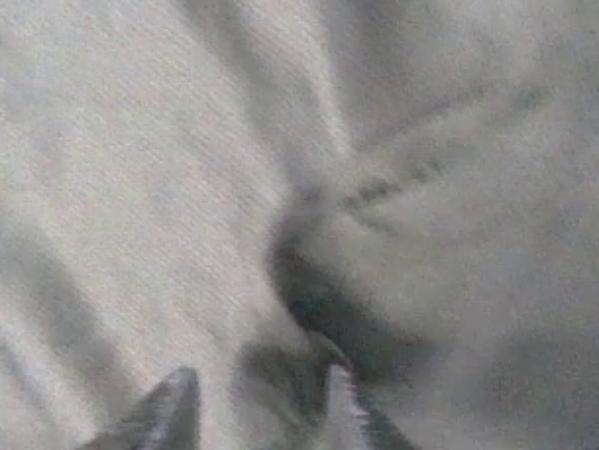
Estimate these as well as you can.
What's the distance to the point at (358, 213) from the camera position?
A: 16 centimetres
B: 27 centimetres
Answer:
A
What is the direct line distance between the point at (16, 252) and the point at (403, 146)?
A: 5 centimetres
B: 10 centimetres
Answer:
B
Compute the depth of the point at (236, 360) in camera coordinates.
A: 11 centimetres
B: 18 centimetres
Answer:
B
What's the camera depth reading for the point at (260, 203)?
A: 106 centimetres
B: 17 centimetres
C: 57 centimetres
D: 31 centimetres
Answer:
B
Let me know the depth of the point at (403, 146).
A: 37 centimetres
B: 10 centimetres
C: 16 centimetres
D: 24 centimetres
Answer:
C
